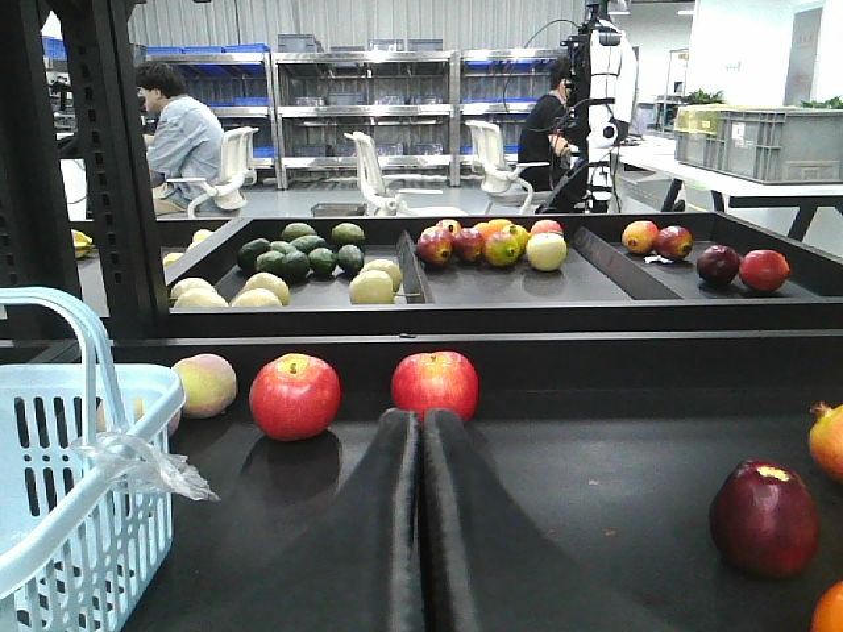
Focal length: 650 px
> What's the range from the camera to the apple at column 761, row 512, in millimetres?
483 millimetres
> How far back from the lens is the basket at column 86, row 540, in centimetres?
39.4 centimetres
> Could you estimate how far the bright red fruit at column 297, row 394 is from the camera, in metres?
0.681 metres
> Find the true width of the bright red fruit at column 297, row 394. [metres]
0.096 metres
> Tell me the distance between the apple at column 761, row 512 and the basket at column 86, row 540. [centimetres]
46.1 centimetres
